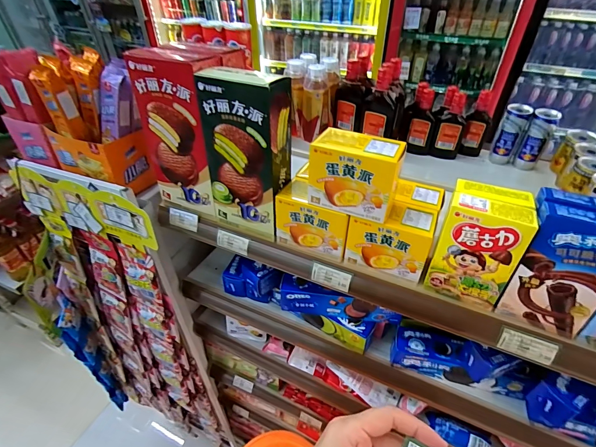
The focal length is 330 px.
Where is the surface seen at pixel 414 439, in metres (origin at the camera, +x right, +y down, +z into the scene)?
(0.095, 0.176, 0.263)

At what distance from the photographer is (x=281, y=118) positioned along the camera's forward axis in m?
0.423

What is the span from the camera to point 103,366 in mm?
864

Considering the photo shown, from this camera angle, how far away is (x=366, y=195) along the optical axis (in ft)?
1.316

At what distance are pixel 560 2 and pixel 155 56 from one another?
2.159 meters

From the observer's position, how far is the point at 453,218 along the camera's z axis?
37.0 centimetres

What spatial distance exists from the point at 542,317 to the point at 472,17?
1.929 metres

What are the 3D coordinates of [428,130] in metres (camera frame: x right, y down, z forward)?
(0.319, -0.227, 0.790)

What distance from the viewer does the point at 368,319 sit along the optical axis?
0.560 meters

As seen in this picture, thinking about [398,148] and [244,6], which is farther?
[244,6]

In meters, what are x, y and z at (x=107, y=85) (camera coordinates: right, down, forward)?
(-0.313, -0.227, 0.549)

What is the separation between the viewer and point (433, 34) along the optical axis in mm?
1847

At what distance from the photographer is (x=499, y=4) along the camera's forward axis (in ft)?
5.443

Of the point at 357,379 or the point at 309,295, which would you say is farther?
the point at 357,379

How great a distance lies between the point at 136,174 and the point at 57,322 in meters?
0.406

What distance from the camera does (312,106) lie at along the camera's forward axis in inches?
32.58

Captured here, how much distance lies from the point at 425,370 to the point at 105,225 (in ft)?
2.004

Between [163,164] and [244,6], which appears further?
[244,6]

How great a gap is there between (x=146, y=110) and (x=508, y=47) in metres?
1.862

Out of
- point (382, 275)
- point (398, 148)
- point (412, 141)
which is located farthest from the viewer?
point (412, 141)

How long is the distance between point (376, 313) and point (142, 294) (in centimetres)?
44.5

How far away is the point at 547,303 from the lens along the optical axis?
36.8 centimetres

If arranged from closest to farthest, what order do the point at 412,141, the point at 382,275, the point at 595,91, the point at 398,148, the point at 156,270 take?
the point at 398,148 < the point at 382,275 < the point at 156,270 < the point at 412,141 < the point at 595,91
